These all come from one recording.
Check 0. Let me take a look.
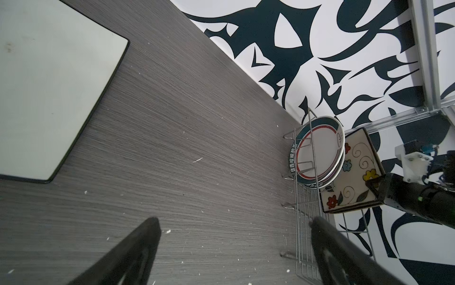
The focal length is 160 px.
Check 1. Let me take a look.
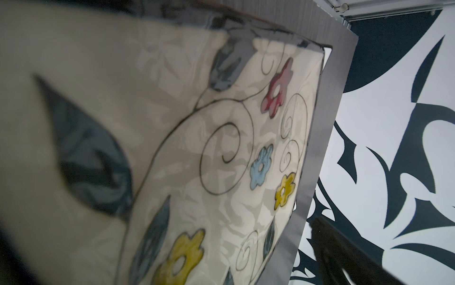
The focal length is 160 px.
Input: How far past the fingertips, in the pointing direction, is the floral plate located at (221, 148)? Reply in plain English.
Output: The fingertips would draw even with the floral plate located at (221, 148) after a forward move of 1.0 in.
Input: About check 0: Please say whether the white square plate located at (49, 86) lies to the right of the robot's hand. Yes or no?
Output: No
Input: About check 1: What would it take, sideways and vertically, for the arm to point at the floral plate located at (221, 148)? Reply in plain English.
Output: The in-plane displacement between the gripper axis and the floral plate located at (221, 148) amounts to 0.2 in left and 1.4 in up.
